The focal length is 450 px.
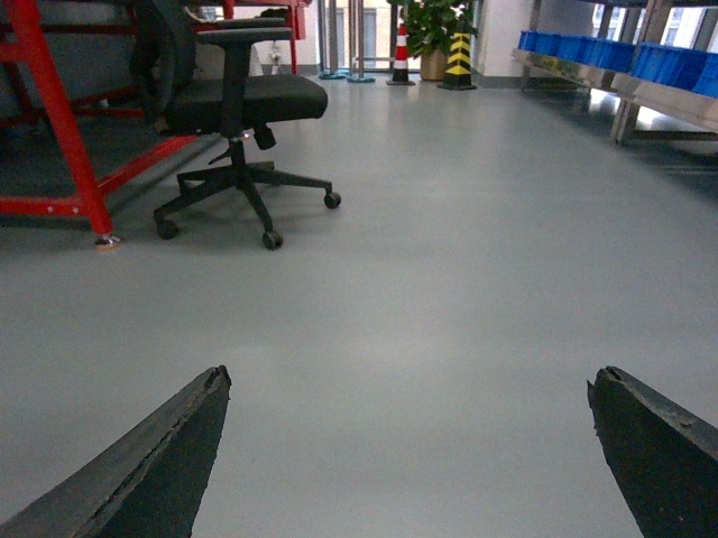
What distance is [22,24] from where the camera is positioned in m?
1.08

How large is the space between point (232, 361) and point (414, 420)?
40.8 centimetres

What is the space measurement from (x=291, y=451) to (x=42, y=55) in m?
1.15

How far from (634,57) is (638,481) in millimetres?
2645

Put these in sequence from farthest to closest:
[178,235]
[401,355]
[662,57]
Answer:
[662,57], [178,235], [401,355]

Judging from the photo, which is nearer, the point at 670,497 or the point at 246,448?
the point at 670,497

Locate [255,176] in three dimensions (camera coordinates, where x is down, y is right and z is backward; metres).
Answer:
(-0.365, -0.395, -1.599)

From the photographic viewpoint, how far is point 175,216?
64.24 inches

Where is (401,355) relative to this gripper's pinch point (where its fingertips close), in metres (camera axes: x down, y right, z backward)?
(0.144, 0.066, -0.879)

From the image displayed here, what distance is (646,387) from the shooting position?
3.37 inches

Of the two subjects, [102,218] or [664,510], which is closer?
[664,510]

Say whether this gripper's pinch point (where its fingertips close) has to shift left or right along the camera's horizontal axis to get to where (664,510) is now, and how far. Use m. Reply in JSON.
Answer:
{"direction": "right", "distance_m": 0.043}

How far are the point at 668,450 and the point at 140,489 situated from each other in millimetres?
87

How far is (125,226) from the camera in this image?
1555mm

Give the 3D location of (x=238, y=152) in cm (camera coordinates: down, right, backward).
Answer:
(-43.6, -44.1, -155.0)

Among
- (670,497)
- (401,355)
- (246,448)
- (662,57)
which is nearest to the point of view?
(670,497)

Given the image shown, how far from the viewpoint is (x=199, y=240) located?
57.71 inches

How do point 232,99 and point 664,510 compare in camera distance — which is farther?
point 232,99

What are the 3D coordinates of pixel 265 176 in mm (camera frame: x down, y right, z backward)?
(-367, -361, -1608)

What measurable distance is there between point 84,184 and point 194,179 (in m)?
0.44

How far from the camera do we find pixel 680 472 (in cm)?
7.4

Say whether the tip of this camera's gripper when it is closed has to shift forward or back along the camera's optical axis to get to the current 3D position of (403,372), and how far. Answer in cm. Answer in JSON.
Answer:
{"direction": "forward", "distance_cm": 83.8}

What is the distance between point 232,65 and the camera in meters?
1.19

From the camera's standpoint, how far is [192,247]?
4.678 feet

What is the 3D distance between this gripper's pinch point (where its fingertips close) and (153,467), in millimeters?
52

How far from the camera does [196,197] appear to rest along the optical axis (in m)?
1.51

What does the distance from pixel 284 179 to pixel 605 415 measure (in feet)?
5.33
